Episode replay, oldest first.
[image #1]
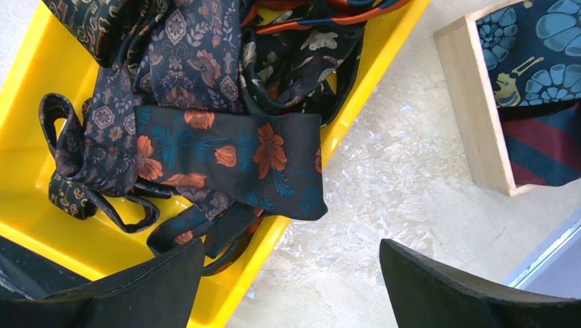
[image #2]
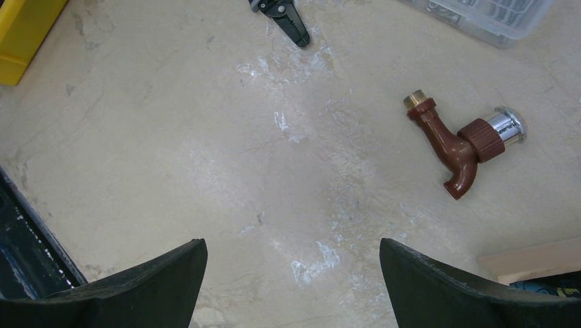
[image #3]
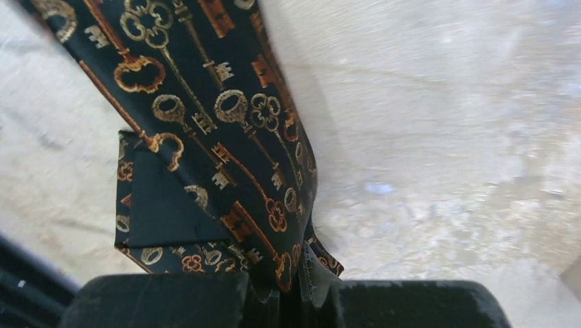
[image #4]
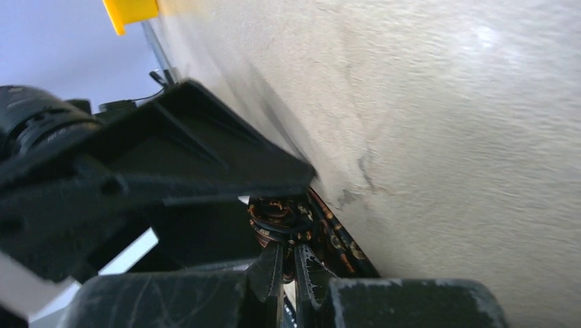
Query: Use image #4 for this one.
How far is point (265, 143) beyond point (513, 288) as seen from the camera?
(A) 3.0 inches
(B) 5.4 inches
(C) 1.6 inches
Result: A
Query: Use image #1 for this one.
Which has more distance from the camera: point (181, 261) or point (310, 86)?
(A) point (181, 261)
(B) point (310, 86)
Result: B
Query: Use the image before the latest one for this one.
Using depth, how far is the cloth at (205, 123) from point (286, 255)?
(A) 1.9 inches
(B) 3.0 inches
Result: A
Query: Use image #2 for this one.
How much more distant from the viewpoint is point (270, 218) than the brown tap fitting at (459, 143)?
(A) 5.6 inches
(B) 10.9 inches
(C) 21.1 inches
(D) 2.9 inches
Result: D
